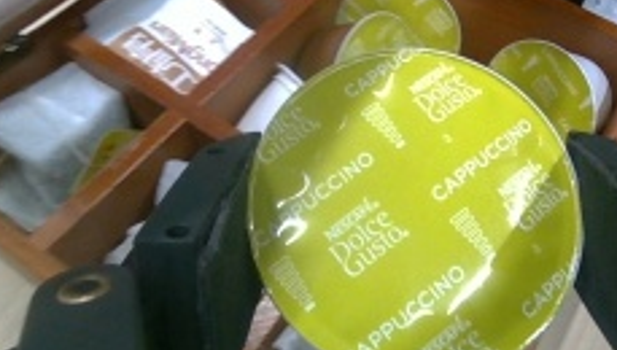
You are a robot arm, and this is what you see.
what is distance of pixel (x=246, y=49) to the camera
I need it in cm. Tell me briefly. 21.0 cm, roughly.
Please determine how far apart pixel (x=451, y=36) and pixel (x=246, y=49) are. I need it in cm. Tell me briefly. approx 8.6 cm
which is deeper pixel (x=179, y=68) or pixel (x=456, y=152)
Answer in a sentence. Pixel (x=179, y=68) is the more distant one.
